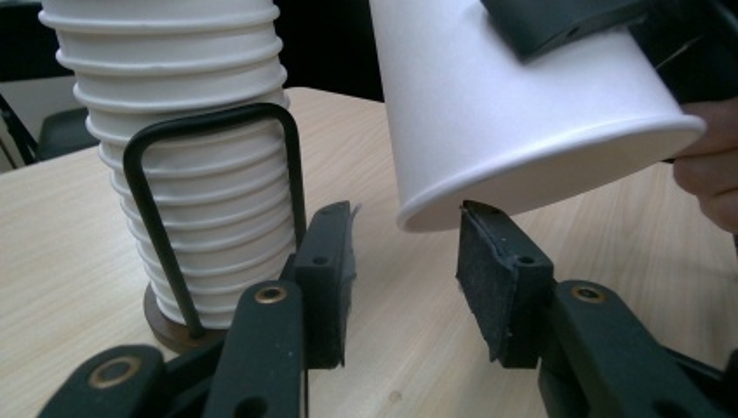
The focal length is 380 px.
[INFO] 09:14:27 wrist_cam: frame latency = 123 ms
What depth would a depth sensor at the camera report for the cup at (x=512, y=105)? 9.7 cm
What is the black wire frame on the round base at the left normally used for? Holding a stack of cups
Tell me which of the spot at pixel (x=712, y=147) and the spot at pixel (x=636, y=190) is more distant from the lens. The spot at pixel (x=636, y=190)
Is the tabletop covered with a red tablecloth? No, it's bare
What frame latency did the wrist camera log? 123 ms
Who's closer to the camera, the spot at pixel (x=194, y=220) or the spot at pixel (x=571, y=33)? The spot at pixel (x=571, y=33)
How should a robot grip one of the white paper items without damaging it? Squeeze it gently so that its thin wall doesn't crumple.
Which one's nearer, the spot at pixel (x=394, y=321) or the spot at pixel (x=53, y=91)? The spot at pixel (x=394, y=321)
